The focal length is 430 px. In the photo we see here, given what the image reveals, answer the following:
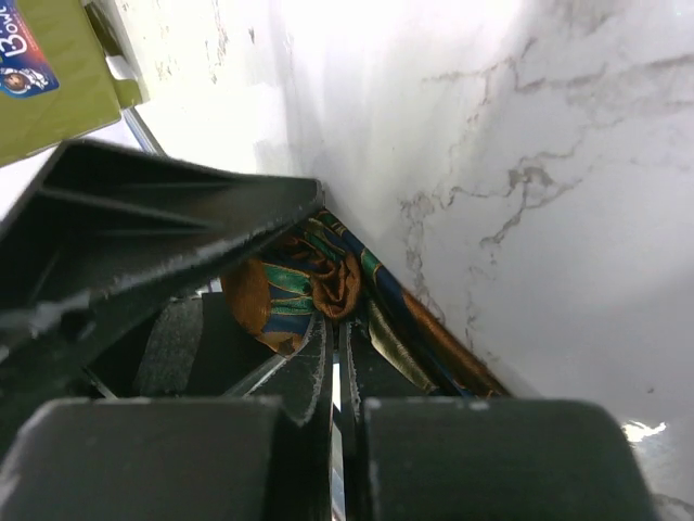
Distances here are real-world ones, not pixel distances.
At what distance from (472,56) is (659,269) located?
0.044 meters

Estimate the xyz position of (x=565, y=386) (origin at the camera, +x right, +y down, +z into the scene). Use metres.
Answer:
(0.046, 0.026, 0.088)

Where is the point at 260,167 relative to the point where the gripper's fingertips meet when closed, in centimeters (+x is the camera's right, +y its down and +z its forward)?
(-3.8, -6.5, 5.0)

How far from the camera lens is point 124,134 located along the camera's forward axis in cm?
74.8

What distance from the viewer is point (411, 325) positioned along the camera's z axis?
129mm

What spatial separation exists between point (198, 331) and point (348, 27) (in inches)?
5.05

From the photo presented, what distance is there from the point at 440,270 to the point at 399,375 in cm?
3.2

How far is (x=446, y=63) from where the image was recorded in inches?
3.01

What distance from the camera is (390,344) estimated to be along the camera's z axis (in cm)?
14.2

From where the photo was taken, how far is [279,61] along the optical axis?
133mm

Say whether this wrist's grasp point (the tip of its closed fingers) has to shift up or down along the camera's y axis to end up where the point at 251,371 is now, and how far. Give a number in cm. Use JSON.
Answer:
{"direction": "down", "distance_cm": 2.0}

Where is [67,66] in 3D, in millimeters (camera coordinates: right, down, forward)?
(-248, -174, 375)

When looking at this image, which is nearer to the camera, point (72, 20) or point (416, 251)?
point (416, 251)

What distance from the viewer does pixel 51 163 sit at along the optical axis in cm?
12.2

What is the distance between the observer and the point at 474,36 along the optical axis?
0.069 m

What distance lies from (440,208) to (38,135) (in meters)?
0.447

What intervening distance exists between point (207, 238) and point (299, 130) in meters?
0.049

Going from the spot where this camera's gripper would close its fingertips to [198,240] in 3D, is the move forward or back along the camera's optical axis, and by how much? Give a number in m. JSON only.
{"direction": "back", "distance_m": 0.027}

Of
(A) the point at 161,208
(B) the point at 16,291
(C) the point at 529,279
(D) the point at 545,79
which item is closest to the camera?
(D) the point at 545,79

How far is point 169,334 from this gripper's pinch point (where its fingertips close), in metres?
0.075

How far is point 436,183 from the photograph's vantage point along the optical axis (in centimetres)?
9.5

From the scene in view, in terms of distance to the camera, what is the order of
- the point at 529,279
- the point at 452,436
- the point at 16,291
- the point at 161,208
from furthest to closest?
the point at 161,208 → the point at 16,291 → the point at 529,279 → the point at 452,436

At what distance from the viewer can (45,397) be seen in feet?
0.317

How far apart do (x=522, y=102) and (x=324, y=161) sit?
79mm

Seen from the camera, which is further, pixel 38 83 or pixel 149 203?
pixel 38 83

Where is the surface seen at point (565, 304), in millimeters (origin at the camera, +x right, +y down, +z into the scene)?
(41, 8, 78)

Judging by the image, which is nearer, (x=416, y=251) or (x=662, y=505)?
(x=662, y=505)
